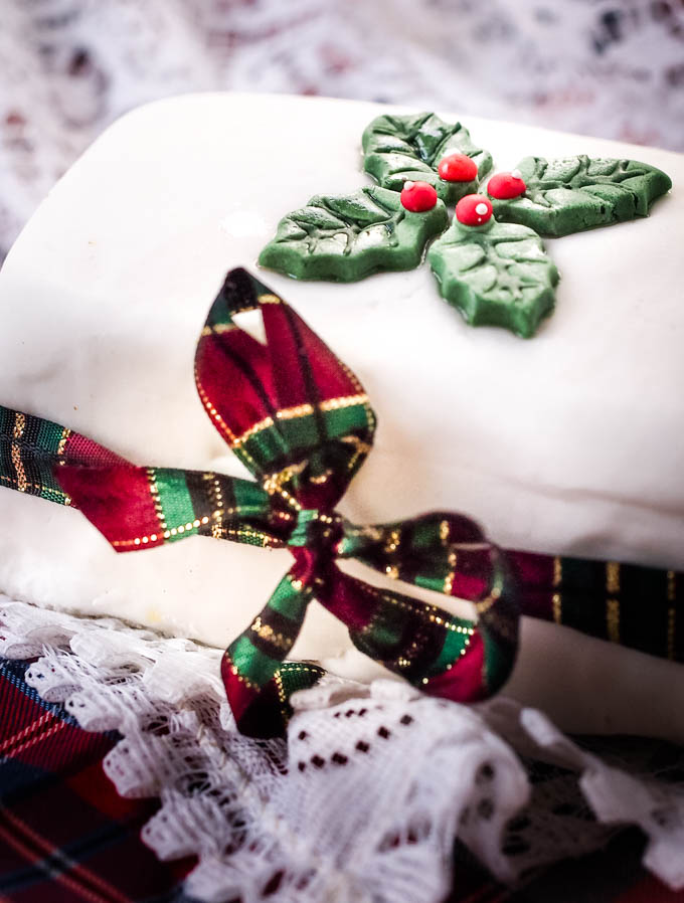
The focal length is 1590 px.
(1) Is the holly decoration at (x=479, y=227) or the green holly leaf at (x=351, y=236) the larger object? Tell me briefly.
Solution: Looks like the holly decoration.
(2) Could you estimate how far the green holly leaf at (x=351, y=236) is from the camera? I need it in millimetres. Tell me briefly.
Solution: It's roughly 314 mm from the lens.
